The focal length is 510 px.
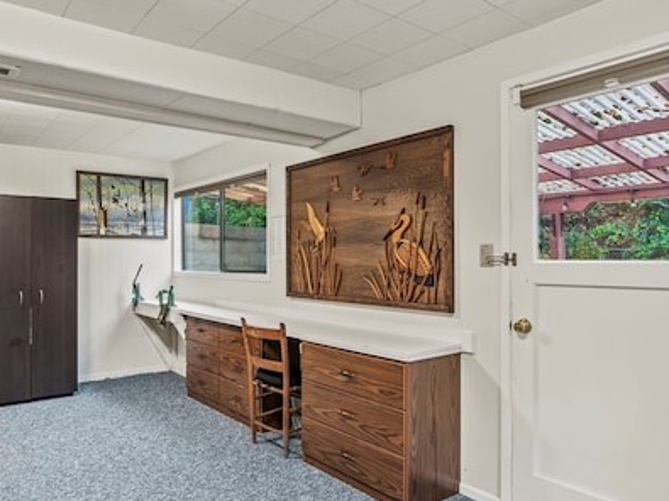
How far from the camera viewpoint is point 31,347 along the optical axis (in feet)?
14.1

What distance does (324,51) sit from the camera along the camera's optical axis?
9.51ft

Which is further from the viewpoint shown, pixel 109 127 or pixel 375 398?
pixel 109 127

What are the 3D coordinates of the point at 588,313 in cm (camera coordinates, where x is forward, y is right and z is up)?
(253, 114, -30)

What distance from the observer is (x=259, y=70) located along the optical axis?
305 cm

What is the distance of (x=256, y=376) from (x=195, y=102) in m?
1.87

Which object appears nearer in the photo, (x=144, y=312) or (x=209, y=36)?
(x=209, y=36)

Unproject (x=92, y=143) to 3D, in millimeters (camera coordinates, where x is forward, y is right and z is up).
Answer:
(4759, -2352, 1044)

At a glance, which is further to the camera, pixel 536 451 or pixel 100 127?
pixel 100 127

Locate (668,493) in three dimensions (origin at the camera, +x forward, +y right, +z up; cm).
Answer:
(227, 134, -100)

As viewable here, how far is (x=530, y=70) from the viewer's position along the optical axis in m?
2.74

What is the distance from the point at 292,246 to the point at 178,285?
7.46ft

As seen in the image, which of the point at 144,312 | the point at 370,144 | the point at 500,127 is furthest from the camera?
the point at 144,312

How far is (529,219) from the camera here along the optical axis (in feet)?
8.95

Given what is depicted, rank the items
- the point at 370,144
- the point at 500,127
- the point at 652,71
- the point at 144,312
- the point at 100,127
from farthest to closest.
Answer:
1. the point at 144,312
2. the point at 100,127
3. the point at 370,144
4. the point at 500,127
5. the point at 652,71

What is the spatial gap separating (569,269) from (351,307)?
1.42 metres

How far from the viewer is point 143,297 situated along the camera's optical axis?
18.2 ft

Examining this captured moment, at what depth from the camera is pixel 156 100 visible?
9.32ft

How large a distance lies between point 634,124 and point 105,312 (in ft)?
15.9

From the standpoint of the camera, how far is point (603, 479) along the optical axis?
245cm

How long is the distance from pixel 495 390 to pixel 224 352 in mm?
2200

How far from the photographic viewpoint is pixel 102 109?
9.47ft

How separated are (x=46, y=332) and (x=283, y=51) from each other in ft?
11.0
